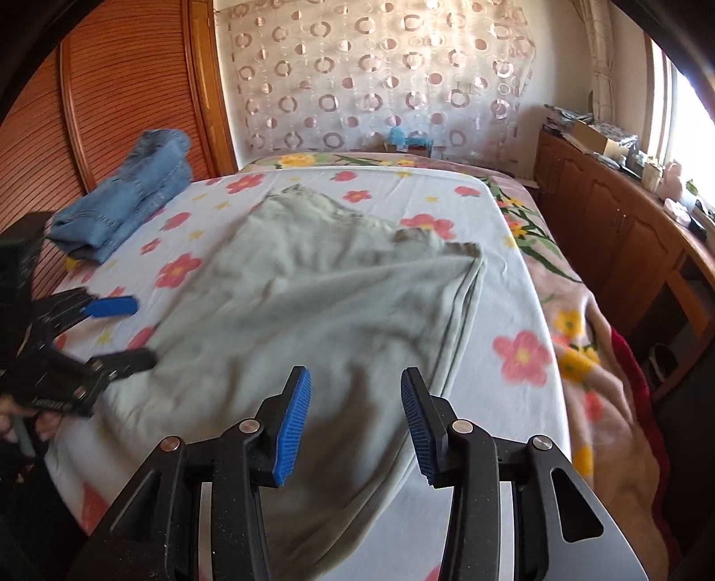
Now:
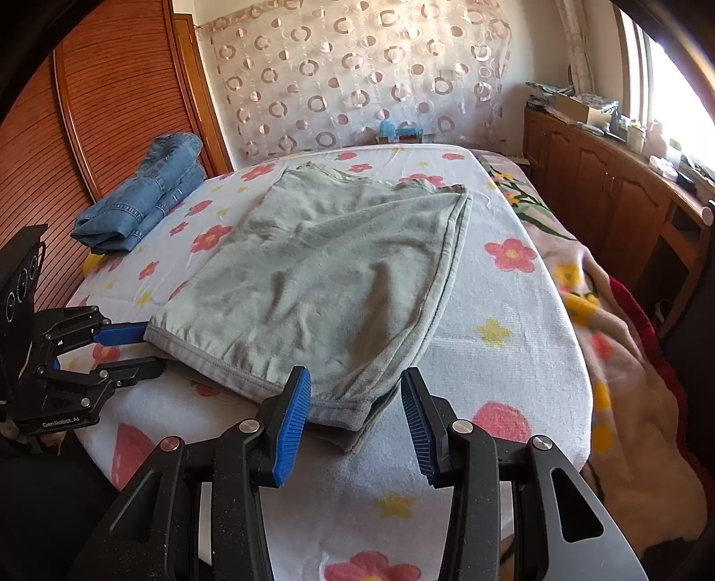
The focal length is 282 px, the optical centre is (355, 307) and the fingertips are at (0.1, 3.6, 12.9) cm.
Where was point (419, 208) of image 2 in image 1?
[420, 278]
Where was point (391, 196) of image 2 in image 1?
[387, 253]
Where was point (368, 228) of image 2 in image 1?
[352, 304]
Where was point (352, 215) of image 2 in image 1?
[335, 279]
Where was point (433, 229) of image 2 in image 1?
[433, 319]
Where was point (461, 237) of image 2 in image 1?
[467, 329]
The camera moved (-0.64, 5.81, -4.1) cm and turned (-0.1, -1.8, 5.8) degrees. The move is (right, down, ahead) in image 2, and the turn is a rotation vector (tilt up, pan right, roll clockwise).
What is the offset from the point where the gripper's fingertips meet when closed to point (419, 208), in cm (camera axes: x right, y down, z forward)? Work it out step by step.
In image 1: (420, 278)
Lens distortion: too large to triangulate
Estimated depth ≈ 22.7 cm
Right of the camera ≈ 5.6 cm
Down from the camera ≈ -8.5 cm
From the fingertips = (right, down, depth) - fingertips = (5.6, -8.5, 22.7) - (0.1, 3.6, 12.9) = (5.5, -12.1, 9.8) cm
If I closed now, would that point be between the fingertips? no
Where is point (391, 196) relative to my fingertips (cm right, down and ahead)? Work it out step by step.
In image 1: (387, 253)
Lens distortion: too large to triangulate
Estimated depth ≈ 25.9 cm
Right of the camera ≈ 3.6 cm
Down from the camera ≈ -10.8 cm
From the fingertips = (right, down, depth) - fingertips = (3.6, -10.8, 25.9) - (0.1, 3.6, 12.9) = (3.5, -14.4, 13.0) cm
If I closed now, would that point be between the fingertips? no
